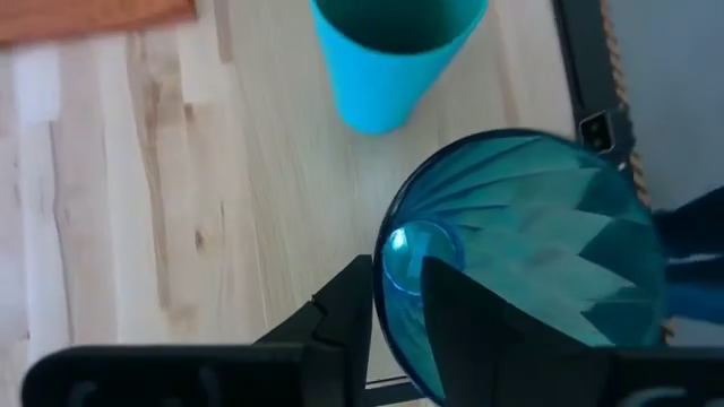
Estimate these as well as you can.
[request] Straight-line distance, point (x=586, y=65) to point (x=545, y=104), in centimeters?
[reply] Around 6.7 cm
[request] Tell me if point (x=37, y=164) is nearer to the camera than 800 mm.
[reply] Yes
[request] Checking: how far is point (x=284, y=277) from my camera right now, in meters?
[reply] Around 0.408 m
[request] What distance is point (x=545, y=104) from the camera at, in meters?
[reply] Around 0.456 m
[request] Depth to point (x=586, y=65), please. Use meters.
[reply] Around 0.447 m
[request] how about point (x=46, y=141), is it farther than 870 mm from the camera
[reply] No
